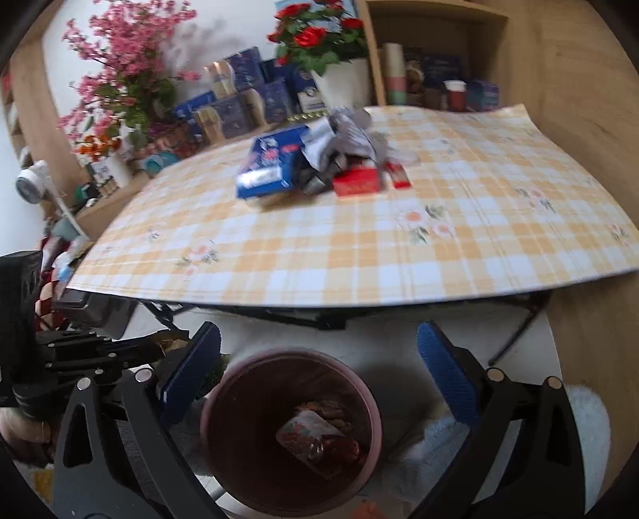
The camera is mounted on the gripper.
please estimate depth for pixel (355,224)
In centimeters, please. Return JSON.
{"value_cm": 27.2}

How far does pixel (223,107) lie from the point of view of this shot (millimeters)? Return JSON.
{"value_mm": 748}

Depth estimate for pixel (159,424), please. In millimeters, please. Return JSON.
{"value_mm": 43}

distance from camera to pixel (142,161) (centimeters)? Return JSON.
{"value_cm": 74.9}

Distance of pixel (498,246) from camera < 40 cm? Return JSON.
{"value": true}

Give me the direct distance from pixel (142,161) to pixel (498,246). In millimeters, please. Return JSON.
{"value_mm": 1114}

